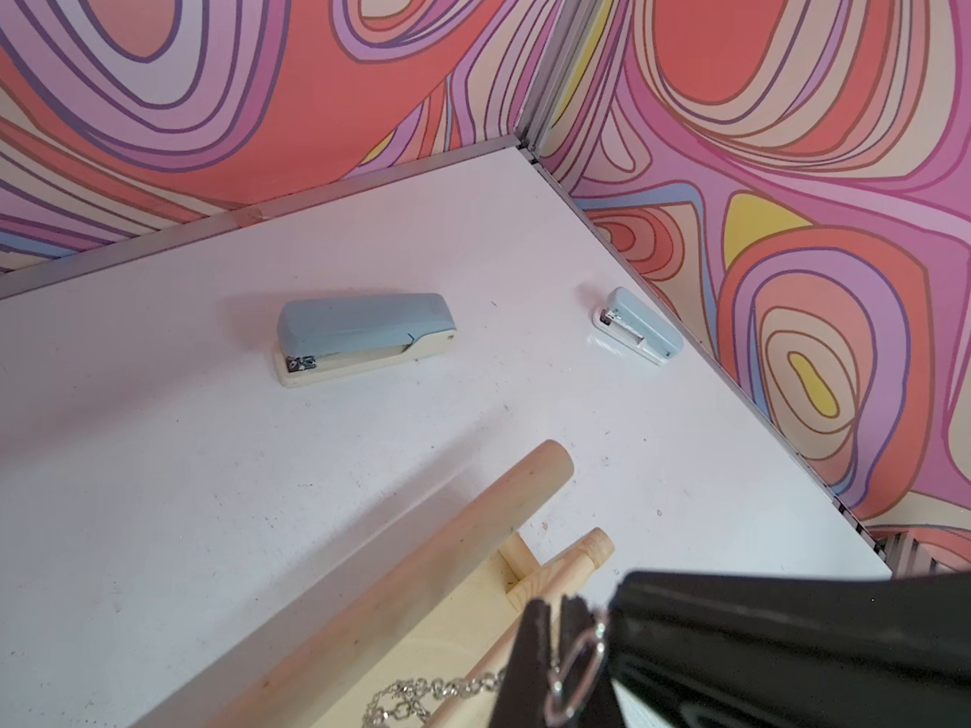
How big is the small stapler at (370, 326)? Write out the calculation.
True span: about 14.1 cm
Endpoints: (277, 348), (448, 309)
Span in the image = sqrt((448 - 277)^2 + (348 - 309)^2) = 175 px
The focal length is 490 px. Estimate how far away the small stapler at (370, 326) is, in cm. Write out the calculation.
Distance from the camera = focal length * true span / span in the image = 490 * 14.1 / 175 = 39.5 cm
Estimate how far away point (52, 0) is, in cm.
29.7
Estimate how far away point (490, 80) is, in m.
0.62
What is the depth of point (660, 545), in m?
0.48
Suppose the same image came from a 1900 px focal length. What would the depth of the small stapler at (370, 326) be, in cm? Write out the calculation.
Distance from the camera = focal length * true span / span in the image = 1900 * 14.1 / 175 = 153.1 cm
